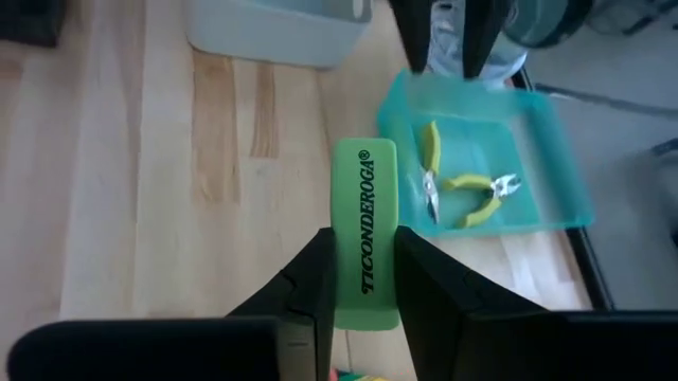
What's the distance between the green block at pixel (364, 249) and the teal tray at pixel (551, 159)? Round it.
47 centimetres
